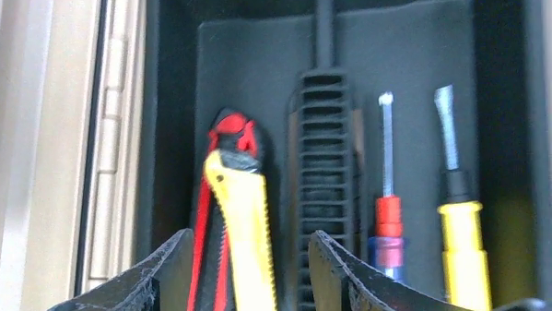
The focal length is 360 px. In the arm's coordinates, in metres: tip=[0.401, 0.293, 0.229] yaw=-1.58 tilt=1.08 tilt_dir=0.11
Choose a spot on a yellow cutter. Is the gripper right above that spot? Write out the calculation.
Yellow cutter: at (243, 251)
Spot straight below the gripper: (279, 246)
Gap right in the image ≈ -0.019 m
Gap up in the image ≈ -0.003 m
Image right, in the arm's axes = (cos(yaw), sin(yaw)) = (cos(-1.58), sin(-1.58)) = (-0.009, -1.000)
Image up, in the arm's axes = (-sin(yaw), cos(yaw)) = (1.000, -0.009)
Move = gap right × image right + gap up × image up = -0.019 × (-0.009, -1.000) + (-0.003) × (1.000, -0.009) = (-0.003, 0.019) m
Target = tip + move = (0.401, 0.293) + (-0.003, 0.019) = (0.398, 0.312) m
Distance to move = √((-0.003)² + 0.019²) = 0.019 m
Lined up (within 0.02 m)? 0.019 < 0.02, so yes
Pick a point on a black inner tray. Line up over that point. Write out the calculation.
Black inner tray: at (405, 48)
Spot straight below the gripper: (279, 246)
Gap right in the image ≈ 0.082 m
Gap up in the image ≈ 0.117 m
Image right, in the arm's axes = (cos(yaw), sin(yaw)) = (cos(-1.58), sin(-1.58)) = (-0.009, -1.000)
Image up, in the arm's axes = (-sin(yaw), cos(yaw)) = (1.000, -0.009)
Move = gap right × image right + gap up × image up = 0.082 × (-0.009, -1.000) + 0.117 × (1.000, -0.009) = (0.116, -0.083) m
Target = tip + move = (0.401, 0.293) + (0.116, -0.083) = (0.517, 0.210) m
Distance to move = √(0.116² + (-0.083)²) = 0.143 m
Lined up before moving (within 0.02 m)? 0.143 ≥ 0.02, so no
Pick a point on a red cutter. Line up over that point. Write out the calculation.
Red cutter: at (204, 269)
Spot straight below the gripper: (279, 246)
Gap right in the image ≈ -0.046 m
Gap up in the image ≈ -0.013 m
Image right, in the arm's axes = (cos(yaw), sin(yaw)) = (cos(-1.58), sin(-1.58)) = (-0.009, -1.000)
Image up, in the arm's axes = (-sin(yaw), cos(yaw)) = (1.000, -0.009)
Move = gap right × image right + gap up × image up = -0.046 × (-0.009, -1.000) + (-0.013) × (1.000, -0.009) = (-0.013, 0.046) m
Target = tip + move = (0.401, 0.293) + (-0.013, 0.046) = (0.388, 0.339) m
Distance to move = √((-0.013)² + 0.046²) = 0.048 m
Lined up before moving (within 0.02 m)? 0.048 ≥ 0.02, so no
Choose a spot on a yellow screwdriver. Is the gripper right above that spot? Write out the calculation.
Yellow screwdriver: at (462, 245)
Spot straight below the gripper: (279, 246)
Gap right in the image ≈ 0.100 m
Gap up in the image ≈ -0.002 m
Image right, in the arm's axes = (cos(yaw), sin(yaw)) = (cos(-1.58), sin(-1.58)) = (-0.009, -1.000)
Image up, in the arm's axes = (-sin(yaw), cos(yaw)) = (1.000, -0.009)
Move = gap right × image right + gap up × image up = 0.100 × (-0.009, -1.000) + (-0.002) × (1.000, -0.009) = (-0.003, -0.100) m
Target = tip + move = (0.401, 0.293) + (-0.003, -0.100) = (0.398, 0.193) m
Distance to move = √((-0.003)² + (-0.100)²) = 0.100 m
Lined up (within 0.02 m)? 0.100 ≥ 0.02, so no
